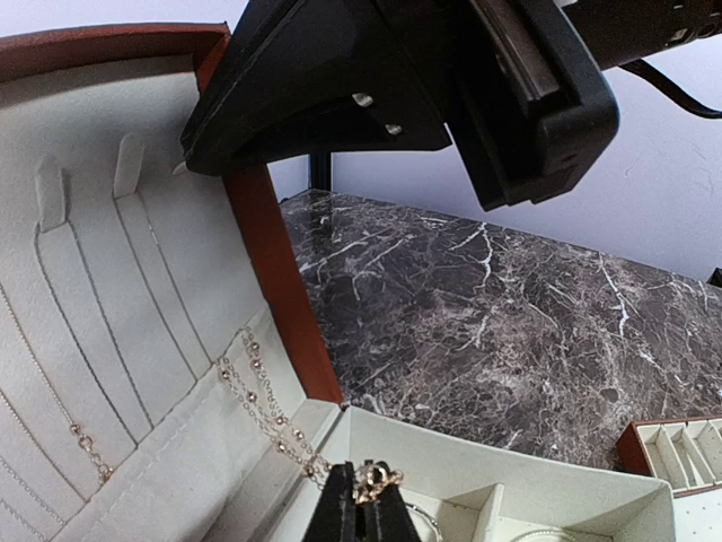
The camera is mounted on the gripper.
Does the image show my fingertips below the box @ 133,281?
yes
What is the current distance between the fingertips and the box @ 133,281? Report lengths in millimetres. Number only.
88
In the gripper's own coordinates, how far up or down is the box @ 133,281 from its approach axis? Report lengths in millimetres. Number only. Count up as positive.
41
